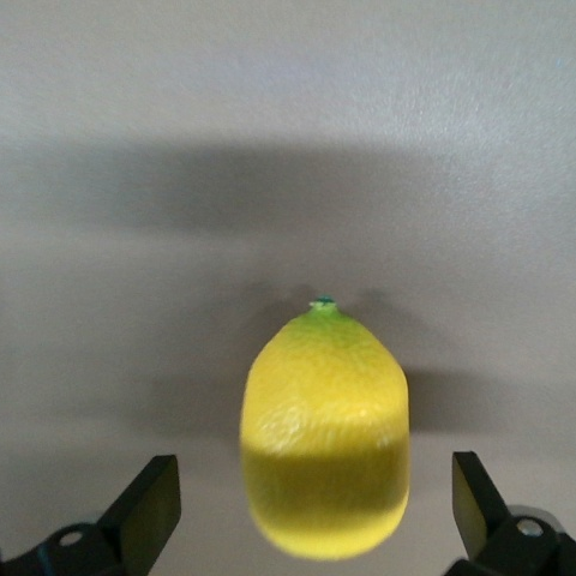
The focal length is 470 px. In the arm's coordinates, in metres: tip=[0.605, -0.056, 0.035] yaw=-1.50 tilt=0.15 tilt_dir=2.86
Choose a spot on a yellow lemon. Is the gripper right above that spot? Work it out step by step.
Yellow lemon: at (324, 432)
Going straight down, the gripper lands at: (317, 458)
Offset right in the image: about 0.006 m
Offset up in the image: about 0.028 m
Image right, in the arm's axes = (cos(yaw), sin(yaw)) = (cos(-1.50), sin(-1.50)) = (0.071, -0.997)
Image up, in the arm's axes = (-sin(yaw), cos(yaw)) = (0.997, 0.071)
Move = offset right * image right + offset up * image up = 0.006 * (0.071, -0.997) + 0.028 * (0.997, 0.071) = (0.028, -0.004) m
Goal = tip + move = (0.605, -0.056) + (0.028, -0.004) = (0.633, -0.060) m
Distance to move = sqrt(0.028^2 + (-0.004)^2) = 0.028 m
Lined up (within 0.02 m)? 0.028 >= 0.02, so no
